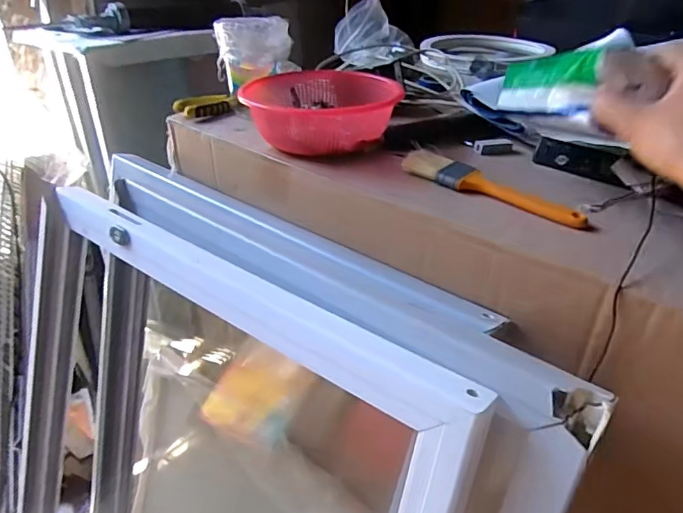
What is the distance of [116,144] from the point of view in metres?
1.321

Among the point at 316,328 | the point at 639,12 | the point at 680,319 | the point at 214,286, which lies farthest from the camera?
the point at 639,12

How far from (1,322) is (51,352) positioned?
871 millimetres

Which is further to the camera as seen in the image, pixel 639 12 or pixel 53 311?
pixel 639 12

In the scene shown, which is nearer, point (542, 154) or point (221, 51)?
point (542, 154)

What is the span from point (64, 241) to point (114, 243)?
10.8 centimetres

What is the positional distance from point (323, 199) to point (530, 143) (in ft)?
0.795

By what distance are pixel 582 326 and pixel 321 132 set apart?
0.313 m

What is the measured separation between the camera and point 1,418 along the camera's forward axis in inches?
59.88

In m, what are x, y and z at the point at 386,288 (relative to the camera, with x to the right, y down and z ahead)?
(0.042, 0.029, 0.483)

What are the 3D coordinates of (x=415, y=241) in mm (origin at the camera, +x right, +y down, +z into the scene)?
(67, -14, 479)

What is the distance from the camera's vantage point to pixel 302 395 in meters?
2.361

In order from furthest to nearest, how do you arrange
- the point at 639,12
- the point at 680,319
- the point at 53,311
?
the point at 639,12 → the point at 53,311 → the point at 680,319

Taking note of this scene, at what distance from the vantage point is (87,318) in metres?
0.743

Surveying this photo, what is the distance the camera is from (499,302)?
459mm

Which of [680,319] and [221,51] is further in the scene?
[221,51]

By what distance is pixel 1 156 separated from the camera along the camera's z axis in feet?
4.308

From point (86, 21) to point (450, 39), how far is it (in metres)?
0.839

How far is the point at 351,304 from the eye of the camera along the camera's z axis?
0.474 meters

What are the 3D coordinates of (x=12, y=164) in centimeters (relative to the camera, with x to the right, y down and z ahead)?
(-81.2, -22.7, 129.7)

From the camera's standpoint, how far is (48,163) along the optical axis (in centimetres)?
131.2

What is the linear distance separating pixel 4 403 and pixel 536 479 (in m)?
1.600

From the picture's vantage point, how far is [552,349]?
0.440 meters
